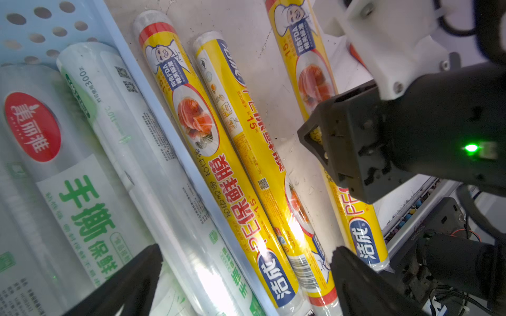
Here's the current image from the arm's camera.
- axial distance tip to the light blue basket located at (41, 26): 8.9 cm
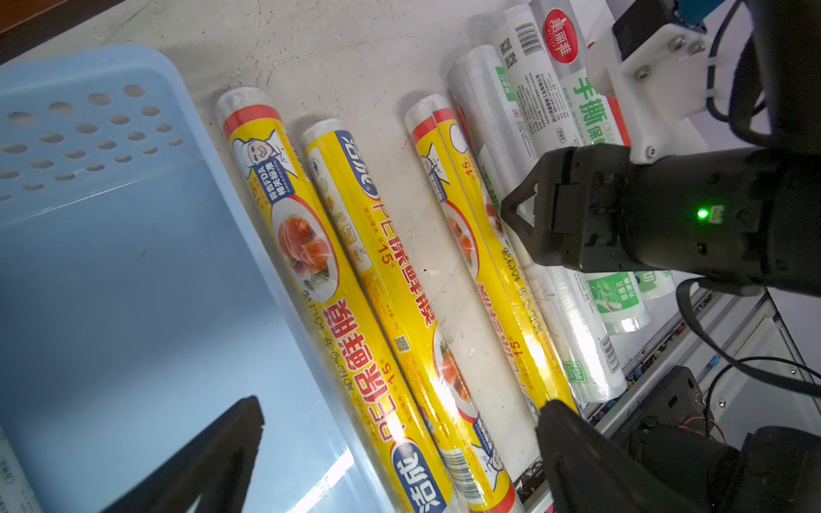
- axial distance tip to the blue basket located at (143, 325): 8.6 cm
